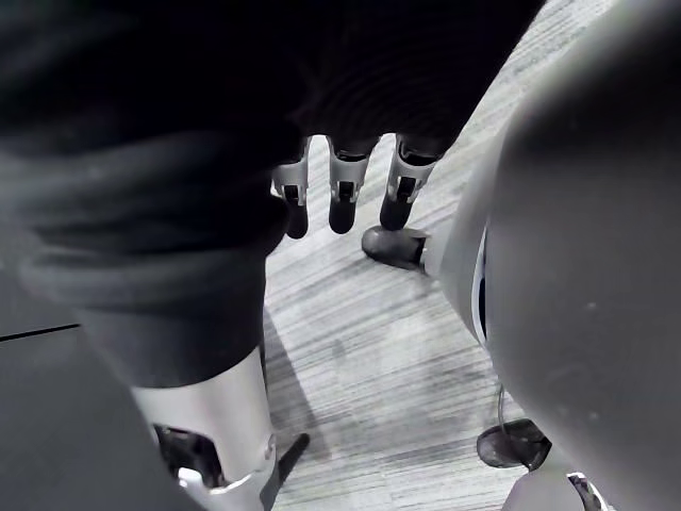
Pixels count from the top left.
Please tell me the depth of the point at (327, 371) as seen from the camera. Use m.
0.659

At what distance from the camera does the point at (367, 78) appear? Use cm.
6.7

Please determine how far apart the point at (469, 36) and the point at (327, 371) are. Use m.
0.650

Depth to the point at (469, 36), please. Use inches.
2.4

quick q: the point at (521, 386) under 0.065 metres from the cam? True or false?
False

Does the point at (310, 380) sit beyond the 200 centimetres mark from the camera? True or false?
False

